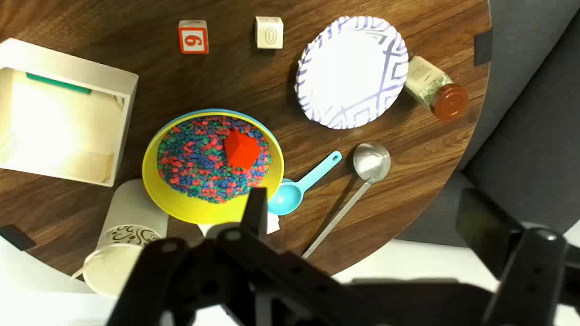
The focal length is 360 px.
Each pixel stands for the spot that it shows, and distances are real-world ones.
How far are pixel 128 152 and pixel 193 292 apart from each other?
435 millimetres

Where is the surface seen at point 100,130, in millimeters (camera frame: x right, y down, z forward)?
(-248, -42, 469)

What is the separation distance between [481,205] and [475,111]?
50.0 cm

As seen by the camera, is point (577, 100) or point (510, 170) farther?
point (510, 170)

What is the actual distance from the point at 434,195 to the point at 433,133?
5.75 inches

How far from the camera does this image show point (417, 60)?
0.484 meters

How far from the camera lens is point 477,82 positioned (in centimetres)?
54.2

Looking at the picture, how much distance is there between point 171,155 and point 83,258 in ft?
0.940

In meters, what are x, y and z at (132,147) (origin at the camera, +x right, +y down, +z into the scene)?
(-0.218, -0.021, 0.495)

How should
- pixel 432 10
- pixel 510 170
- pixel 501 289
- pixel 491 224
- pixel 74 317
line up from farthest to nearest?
1. pixel 510 170
2. pixel 74 317
3. pixel 432 10
4. pixel 491 224
5. pixel 501 289

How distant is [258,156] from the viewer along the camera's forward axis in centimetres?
48.0

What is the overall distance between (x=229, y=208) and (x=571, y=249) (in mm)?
448

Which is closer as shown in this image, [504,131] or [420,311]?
[420,311]

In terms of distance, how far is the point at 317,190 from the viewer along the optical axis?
607 mm

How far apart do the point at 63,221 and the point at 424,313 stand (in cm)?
59.8

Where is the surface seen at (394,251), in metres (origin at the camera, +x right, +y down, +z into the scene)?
(0.468, 0.399, 1.588)

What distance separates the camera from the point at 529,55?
1.258 m

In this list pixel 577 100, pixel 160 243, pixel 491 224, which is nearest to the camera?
pixel 160 243

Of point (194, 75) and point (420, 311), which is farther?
point (194, 75)

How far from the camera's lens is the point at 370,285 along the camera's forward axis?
9.4 cm

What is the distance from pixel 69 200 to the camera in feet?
1.730

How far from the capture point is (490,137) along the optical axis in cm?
145.8

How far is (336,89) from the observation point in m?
0.495
